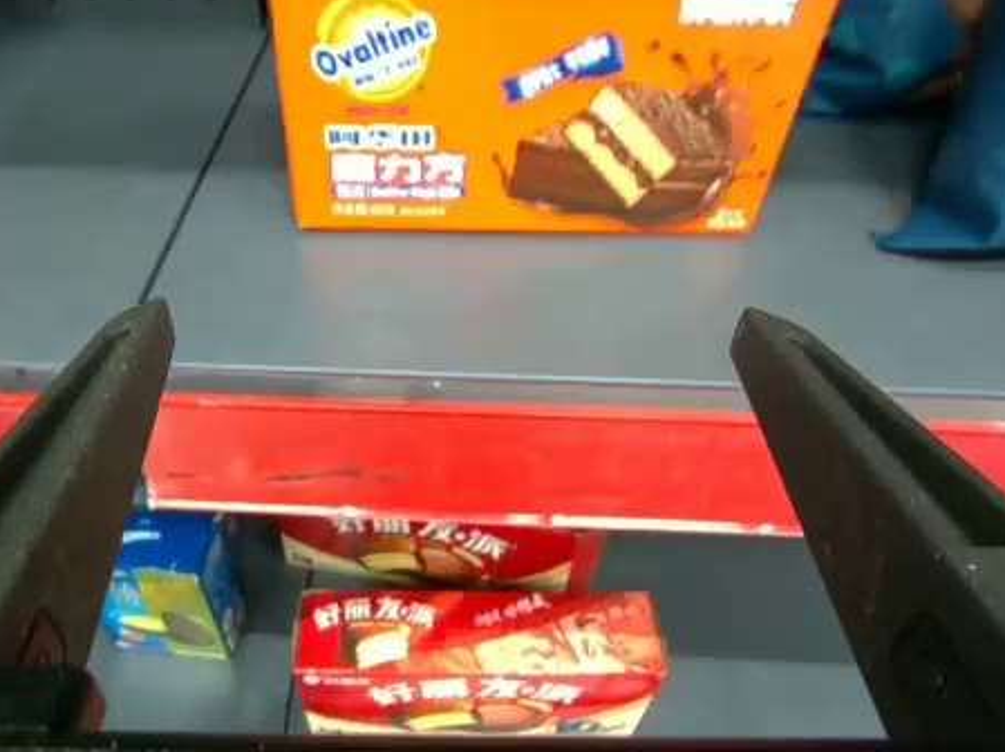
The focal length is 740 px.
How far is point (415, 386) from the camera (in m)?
0.231
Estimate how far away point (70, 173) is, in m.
0.317
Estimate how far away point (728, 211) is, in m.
0.279
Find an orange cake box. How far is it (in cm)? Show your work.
Location: (553, 81)
Endpoints: (280, 89), (802, 89)
Span in pixels = 802 - 280 = 522 px
Actual span ≈ 17.2 cm
Depth = focal length * actual span / span in pixels = 740 * 17.2 / 522 = 24.4 cm
